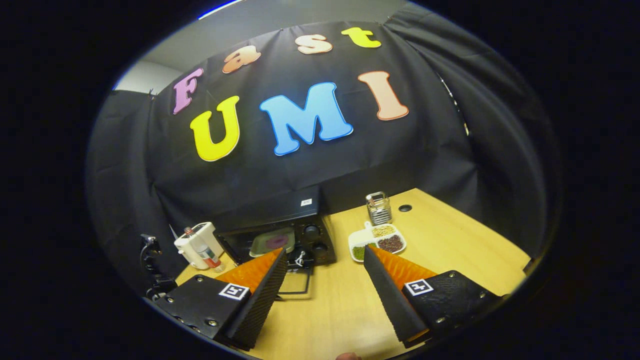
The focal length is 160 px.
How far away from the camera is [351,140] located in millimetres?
646

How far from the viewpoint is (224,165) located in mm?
667

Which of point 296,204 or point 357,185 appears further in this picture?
point 357,185

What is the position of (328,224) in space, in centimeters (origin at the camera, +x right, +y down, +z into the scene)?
(1.9, 13.5, 45.5)

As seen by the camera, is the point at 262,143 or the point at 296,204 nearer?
the point at 296,204

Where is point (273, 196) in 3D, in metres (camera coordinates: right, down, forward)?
(-0.221, 0.066, 0.703)

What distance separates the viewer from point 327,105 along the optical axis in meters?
0.611

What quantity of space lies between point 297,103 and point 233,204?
24.23 inches

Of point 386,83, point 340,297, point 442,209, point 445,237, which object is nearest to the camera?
point 340,297

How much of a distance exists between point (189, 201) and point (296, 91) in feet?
2.873

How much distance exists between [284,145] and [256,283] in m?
0.630

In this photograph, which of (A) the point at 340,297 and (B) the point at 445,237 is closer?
(A) the point at 340,297

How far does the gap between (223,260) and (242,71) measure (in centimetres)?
103.6

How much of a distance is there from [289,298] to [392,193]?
640 mm

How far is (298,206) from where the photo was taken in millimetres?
429

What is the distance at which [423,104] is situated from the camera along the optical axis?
0.590 metres

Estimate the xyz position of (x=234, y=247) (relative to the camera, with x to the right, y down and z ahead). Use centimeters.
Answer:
(-27.8, 23.1, 42.1)

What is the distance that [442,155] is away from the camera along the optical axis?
635mm

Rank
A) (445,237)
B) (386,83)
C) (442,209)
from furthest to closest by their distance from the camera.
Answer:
(386,83) > (442,209) > (445,237)

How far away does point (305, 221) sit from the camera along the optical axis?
0.365 metres

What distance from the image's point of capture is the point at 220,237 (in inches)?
15.32

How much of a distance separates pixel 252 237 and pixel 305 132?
0.494 meters

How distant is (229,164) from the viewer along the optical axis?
0.667 meters
